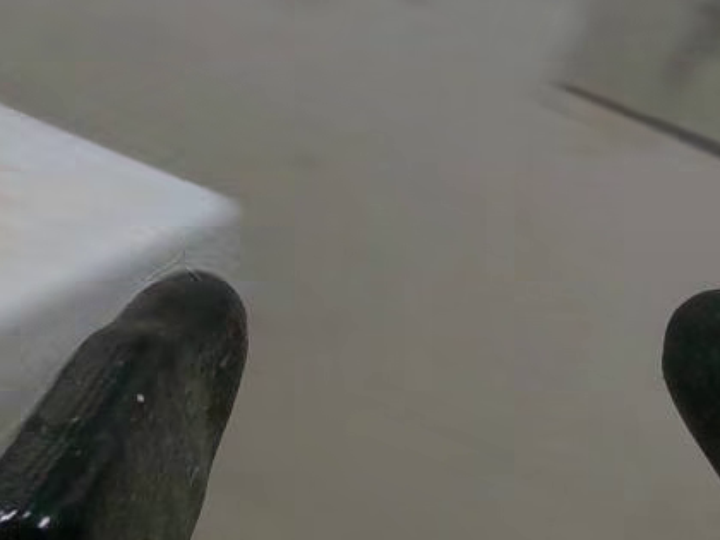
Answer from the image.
> For the point at (218, 364) and the point at (55, 239), which is farther from the camera? Format: JSON
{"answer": "point at (55, 239)"}
> How far is the point at (83, 182) to the point at (714, 439)? (in inches) Format: JSON
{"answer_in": 17.8}
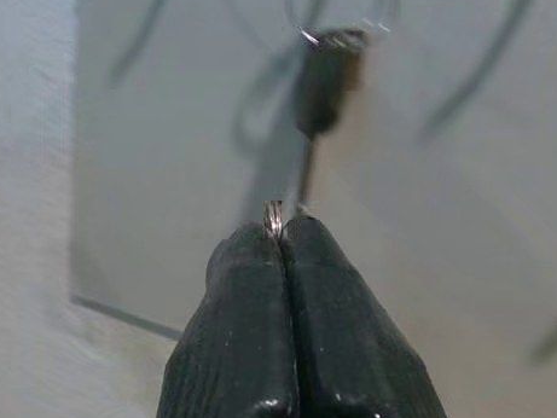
> For the point at (40, 299) and the point at (487, 385), which is farther from the camera? Format: JSON
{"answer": "point at (40, 299)"}
> How far is the point at (358, 94) to the point at (40, 299)? (in inches) Format: JSON
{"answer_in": 7.0}
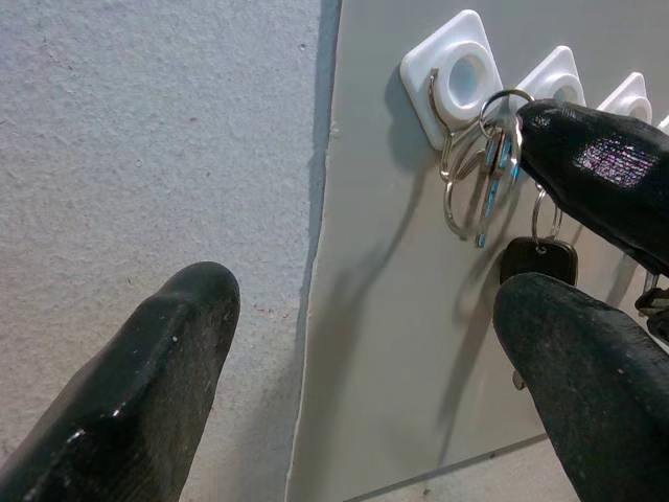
> For the point at (129, 337) and the point at (81, 44), which is farther from the camera? Format: JSON
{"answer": "point at (81, 44)"}
> How far is the point at (81, 44) to the point at (248, 385)? (in inches) Format: JSON
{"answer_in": 5.1}
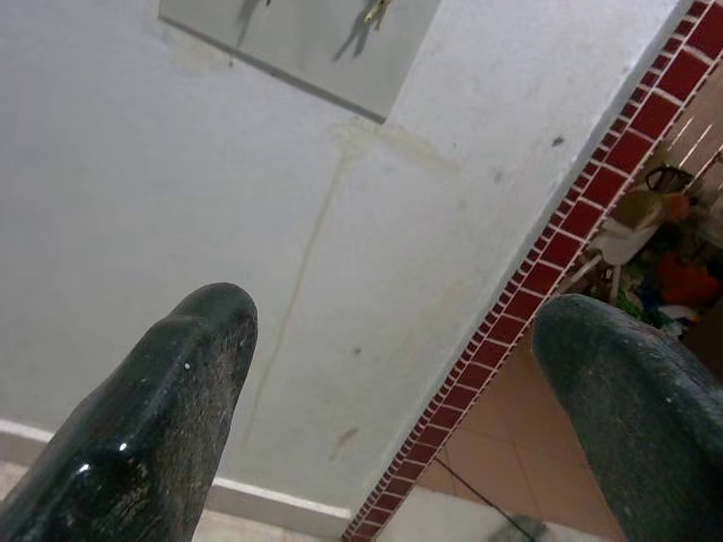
> For the point at (266, 515) and the point at (308, 377), which is farther from the camera? Format: JSON
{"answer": "point at (266, 515)"}
> How far is the point at (308, 377) to the point at (311, 512)? (in inches) Format: JSON
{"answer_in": 13.4}
